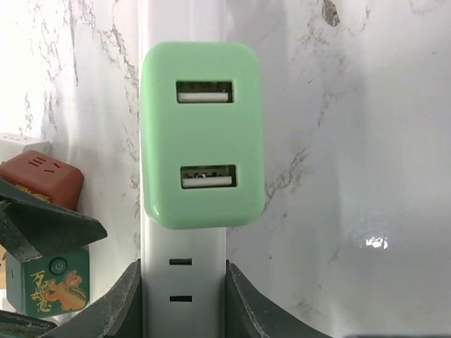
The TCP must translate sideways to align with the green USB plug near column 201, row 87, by 0.5 cm to the right.
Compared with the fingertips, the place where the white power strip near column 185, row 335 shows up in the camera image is lower.
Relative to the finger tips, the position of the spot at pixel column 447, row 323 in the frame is lower.
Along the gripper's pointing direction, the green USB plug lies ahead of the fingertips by 1.1 cm.
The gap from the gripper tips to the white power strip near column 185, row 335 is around 3.0 cm.
